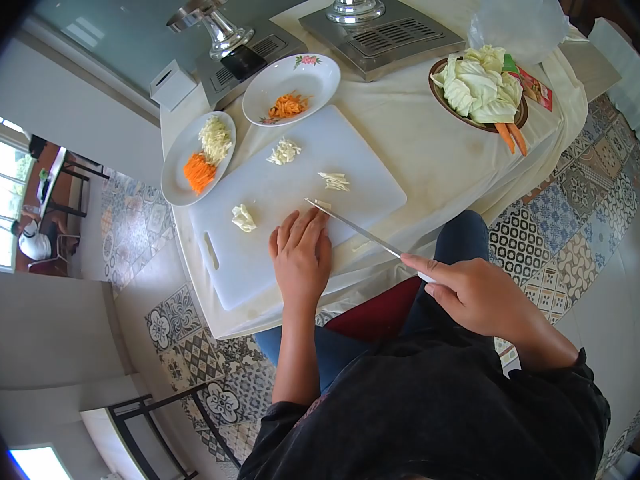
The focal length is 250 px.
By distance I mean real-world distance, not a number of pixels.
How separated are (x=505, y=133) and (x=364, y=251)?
0.920 feet

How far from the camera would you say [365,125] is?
384 millimetres

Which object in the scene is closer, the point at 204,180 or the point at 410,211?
the point at 410,211

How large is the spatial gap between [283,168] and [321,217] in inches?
4.86

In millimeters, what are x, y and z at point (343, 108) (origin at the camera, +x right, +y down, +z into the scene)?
(41, -241, 402)

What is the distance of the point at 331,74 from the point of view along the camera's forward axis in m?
0.396

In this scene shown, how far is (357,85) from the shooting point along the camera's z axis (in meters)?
0.404

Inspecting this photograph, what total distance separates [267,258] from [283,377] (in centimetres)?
19.4

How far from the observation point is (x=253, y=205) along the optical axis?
1.331 ft

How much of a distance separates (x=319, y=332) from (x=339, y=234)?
1.133 ft

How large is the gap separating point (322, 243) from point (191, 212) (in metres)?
0.291

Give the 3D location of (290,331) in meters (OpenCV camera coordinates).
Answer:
(-0.044, 0.132, 0.340)

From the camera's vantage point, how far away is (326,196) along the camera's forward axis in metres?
0.371

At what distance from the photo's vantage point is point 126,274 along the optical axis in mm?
1610

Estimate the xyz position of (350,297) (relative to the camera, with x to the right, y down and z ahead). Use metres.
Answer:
(0.131, 0.247, 1.041)

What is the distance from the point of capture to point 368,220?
13.92 inches

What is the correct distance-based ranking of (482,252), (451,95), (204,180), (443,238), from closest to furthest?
(451,95) < (204,180) < (482,252) < (443,238)

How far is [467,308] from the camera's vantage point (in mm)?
200

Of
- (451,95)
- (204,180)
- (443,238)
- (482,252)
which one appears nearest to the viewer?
(451,95)

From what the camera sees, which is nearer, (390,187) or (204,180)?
(390,187)

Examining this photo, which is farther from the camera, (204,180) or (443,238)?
(443,238)

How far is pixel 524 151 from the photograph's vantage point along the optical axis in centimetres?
23.1

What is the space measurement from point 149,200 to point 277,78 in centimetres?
176.7
